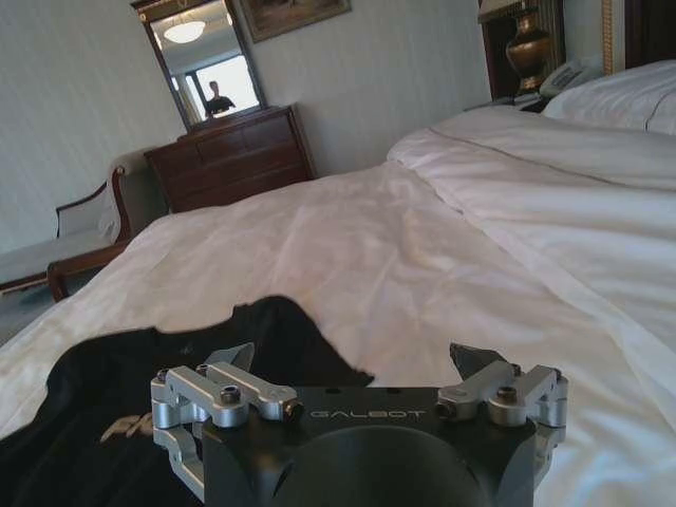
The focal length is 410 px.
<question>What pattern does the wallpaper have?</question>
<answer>Faint vertical stripes</answer>
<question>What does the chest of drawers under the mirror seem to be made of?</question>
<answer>Dark reddish-brown wood</answer>
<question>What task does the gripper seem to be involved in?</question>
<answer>Handling or folding clothing on a bed</answer>
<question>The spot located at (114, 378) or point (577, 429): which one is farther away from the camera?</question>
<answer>the spot located at (114, 378)</answer>
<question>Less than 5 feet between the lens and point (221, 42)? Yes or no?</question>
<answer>no</answer>
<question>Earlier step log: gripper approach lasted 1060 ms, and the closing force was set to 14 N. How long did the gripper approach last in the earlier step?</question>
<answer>The gripper approach lasted 1060 ms.</answer>
